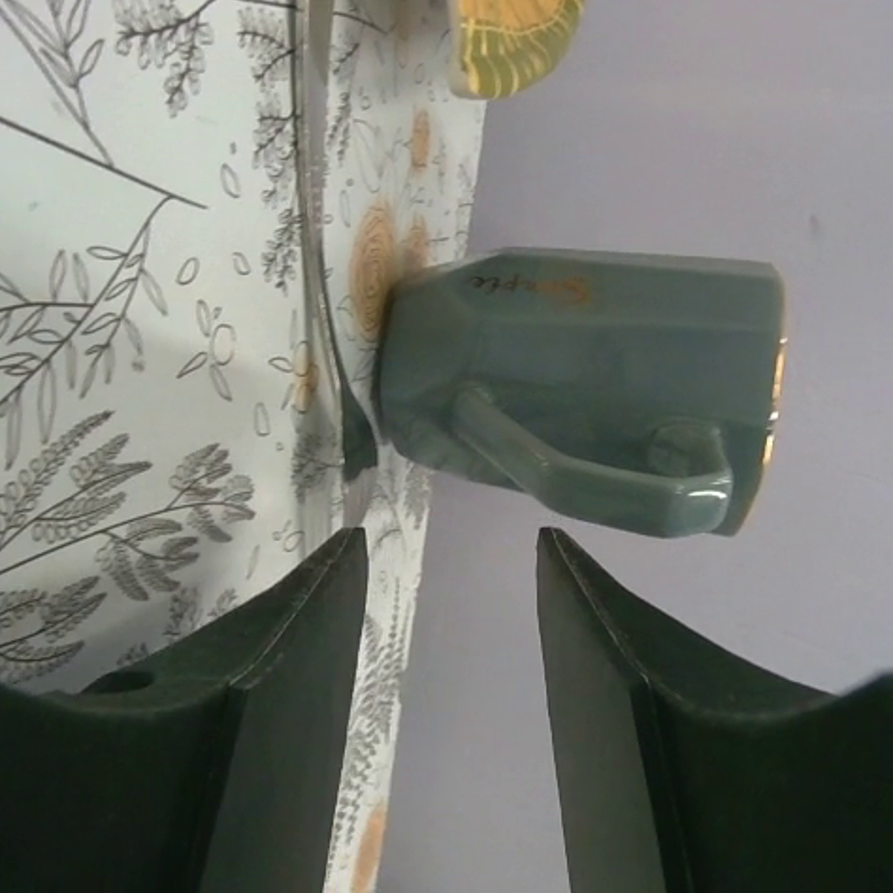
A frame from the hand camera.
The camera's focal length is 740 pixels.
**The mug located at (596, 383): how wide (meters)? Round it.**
0.11 meters

